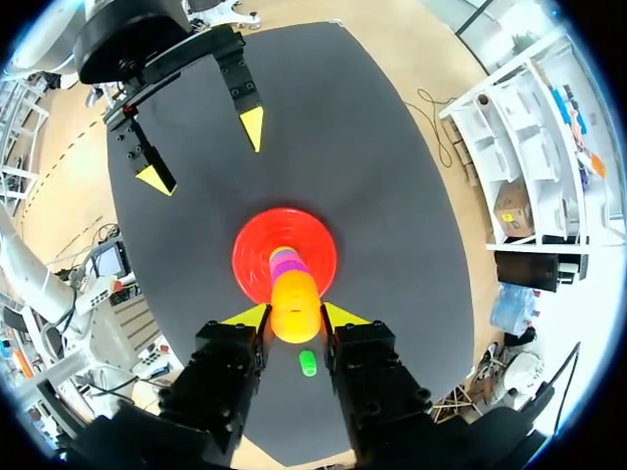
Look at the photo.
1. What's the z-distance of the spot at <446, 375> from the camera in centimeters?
43.2 cm
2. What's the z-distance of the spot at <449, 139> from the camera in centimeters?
122.1 cm
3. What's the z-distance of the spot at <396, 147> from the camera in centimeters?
38.9 cm
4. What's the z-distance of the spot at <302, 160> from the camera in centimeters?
35.8 cm
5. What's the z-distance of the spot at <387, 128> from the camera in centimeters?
38.6 cm
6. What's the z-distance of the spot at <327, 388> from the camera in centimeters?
37.1 cm
